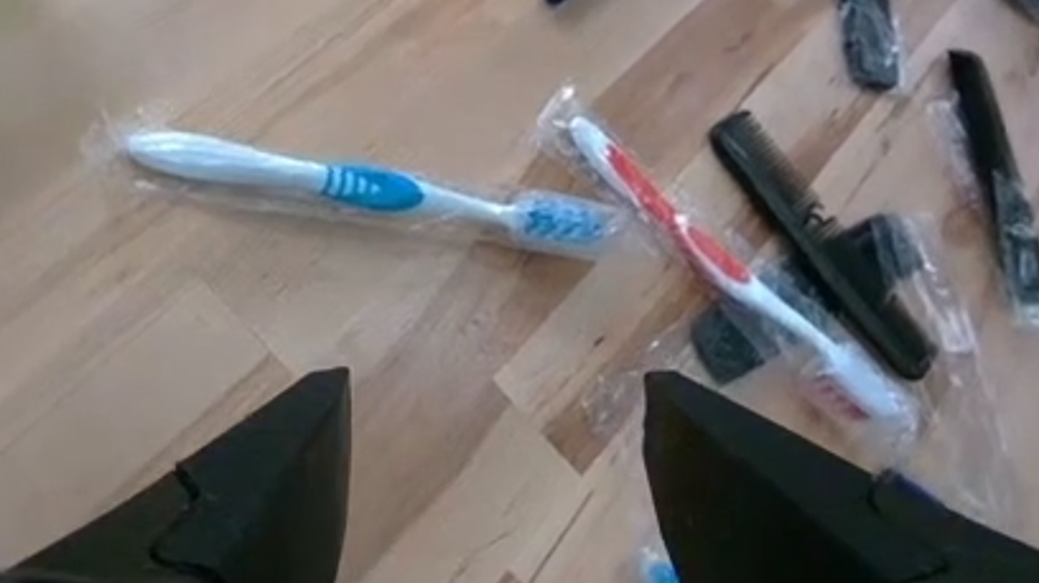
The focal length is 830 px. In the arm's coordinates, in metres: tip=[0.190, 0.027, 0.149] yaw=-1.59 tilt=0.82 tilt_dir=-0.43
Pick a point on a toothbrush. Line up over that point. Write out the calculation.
Toothbrush: pixel (548, 222)
Where the gripper would land: (255, 519)
Error right in the picture ≈ 0.087 m
Error up in the picture ≈ 0.098 m
Picture right, in the arm's axes = (cos(yaw), sin(yaw)) = (cos(-1.59), sin(-1.59)) = (-0.019, -1.000)
Picture up, in the arm's axes = (-sin(yaw), cos(yaw)) = (1.000, -0.019)
Move = error right × picture right + error up × picture up = 0.087 × (-0.019, -1.000) + 0.098 × (1.000, -0.019) = (0.096, -0.089) m
Goal = tip + move = (0.190, 0.027) + (0.096, -0.089) = (0.286, -0.062) m
Length of the move = √(0.096² + (-0.089)²) = 0.131 m
Already lined up (within 0.02 m)? 0.131 ≥ 0.02, so no
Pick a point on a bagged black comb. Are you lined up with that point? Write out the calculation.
Bagged black comb: pixel (836, 268)
Where the gripper would land: (255, 519)
Error right in the picture ≈ 0.219 m
Error up in the picture ≈ 0.101 m
Picture right, in the arm's axes = (cos(yaw), sin(yaw)) = (cos(-1.59), sin(-1.59)) = (-0.019, -1.000)
Picture up, in the arm's axes = (-sin(yaw), cos(yaw)) = (1.000, -0.019)
Move = error right × picture right + error up × picture up = 0.219 × (-0.019, -1.000) + 0.101 × (1.000, -0.019) = (0.097, -0.221) m
Goal = tip + move = (0.190, 0.027) + (0.097, -0.221) = (0.287, -0.194) m
Length of the move = √(0.097² + (-0.221)²) = 0.241 m
Lined up (within 0.02 m)? 0.241 ≥ 0.02, so no
